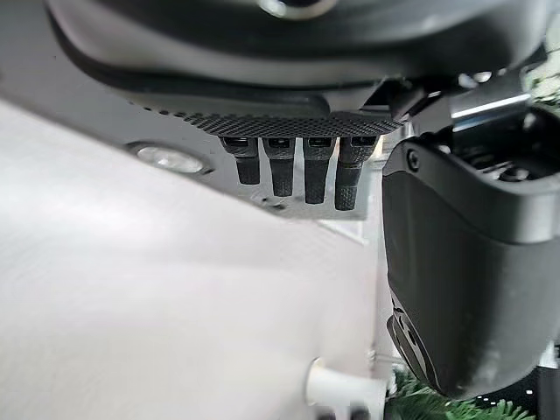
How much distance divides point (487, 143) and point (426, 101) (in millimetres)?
18

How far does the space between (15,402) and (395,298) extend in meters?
0.746

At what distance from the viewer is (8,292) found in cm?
47.8

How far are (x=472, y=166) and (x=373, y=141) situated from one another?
0.136 ft

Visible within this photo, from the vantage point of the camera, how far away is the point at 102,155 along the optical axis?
0.603 metres

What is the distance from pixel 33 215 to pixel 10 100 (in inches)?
8.21

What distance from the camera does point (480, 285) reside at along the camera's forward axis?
2.69 inches

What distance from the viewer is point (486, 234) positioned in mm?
62

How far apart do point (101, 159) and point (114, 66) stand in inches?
26.63

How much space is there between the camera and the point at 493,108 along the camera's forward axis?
0.060m

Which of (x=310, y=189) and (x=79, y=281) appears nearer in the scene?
(x=310, y=189)

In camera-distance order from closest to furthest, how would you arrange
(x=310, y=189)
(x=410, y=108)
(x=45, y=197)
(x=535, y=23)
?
(x=535, y=23), (x=410, y=108), (x=310, y=189), (x=45, y=197)

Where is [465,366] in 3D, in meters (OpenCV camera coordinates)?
(0.053, 0.045, 0.081)

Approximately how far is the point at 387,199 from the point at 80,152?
2.255ft

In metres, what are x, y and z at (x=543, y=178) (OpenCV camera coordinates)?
(0.058, -0.009, 0.061)

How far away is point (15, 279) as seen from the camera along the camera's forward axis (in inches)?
19.17

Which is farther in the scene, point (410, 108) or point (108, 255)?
point (108, 255)

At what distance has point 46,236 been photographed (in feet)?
1.721

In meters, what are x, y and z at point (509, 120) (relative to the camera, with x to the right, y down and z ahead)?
(0.050, -0.023, 0.062)

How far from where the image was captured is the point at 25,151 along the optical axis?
0.489 m

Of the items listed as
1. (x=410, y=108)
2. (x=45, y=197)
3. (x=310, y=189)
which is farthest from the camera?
(x=45, y=197)

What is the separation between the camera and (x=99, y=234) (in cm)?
60.3

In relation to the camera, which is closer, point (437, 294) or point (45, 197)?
point (437, 294)
